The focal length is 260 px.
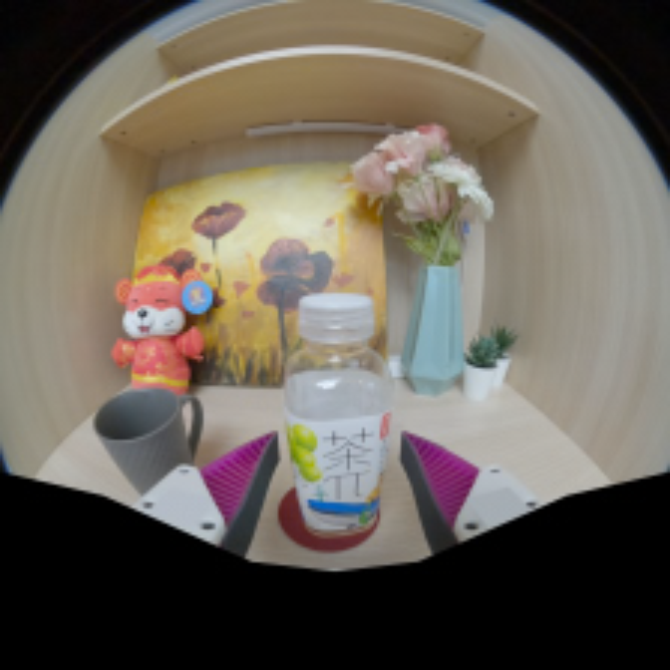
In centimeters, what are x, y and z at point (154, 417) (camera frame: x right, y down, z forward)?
(-17.2, 7.9, 19.4)

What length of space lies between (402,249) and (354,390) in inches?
16.18

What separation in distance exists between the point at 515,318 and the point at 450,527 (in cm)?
44.8

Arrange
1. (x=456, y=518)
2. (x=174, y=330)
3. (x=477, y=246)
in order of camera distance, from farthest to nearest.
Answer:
(x=477, y=246)
(x=174, y=330)
(x=456, y=518)

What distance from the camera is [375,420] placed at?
0.131 m

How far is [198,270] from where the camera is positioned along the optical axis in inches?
16.09

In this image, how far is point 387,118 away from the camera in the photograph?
14.14 inches

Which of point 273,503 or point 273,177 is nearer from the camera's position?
point 273,503

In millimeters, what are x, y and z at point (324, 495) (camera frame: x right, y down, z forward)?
(-7, 101, 141)

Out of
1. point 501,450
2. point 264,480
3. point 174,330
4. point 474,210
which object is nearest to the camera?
point 264,480

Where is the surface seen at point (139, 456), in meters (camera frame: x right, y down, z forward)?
(-0.133, 0.082, 0.122)

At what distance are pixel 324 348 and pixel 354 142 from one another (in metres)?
0.488

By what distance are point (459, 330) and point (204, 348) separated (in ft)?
1.373

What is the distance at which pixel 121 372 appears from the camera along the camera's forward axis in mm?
378

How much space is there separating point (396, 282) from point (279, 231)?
0.236m

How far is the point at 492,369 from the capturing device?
14.24 inches

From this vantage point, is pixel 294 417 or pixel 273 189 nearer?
pixel 294 417

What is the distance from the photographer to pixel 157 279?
1.078ft

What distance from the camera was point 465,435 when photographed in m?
0.291

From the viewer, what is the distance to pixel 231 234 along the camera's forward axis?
0.406m

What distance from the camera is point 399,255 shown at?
47.5cm

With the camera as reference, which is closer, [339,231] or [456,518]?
[456,518]

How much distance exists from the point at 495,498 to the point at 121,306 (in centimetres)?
58.9
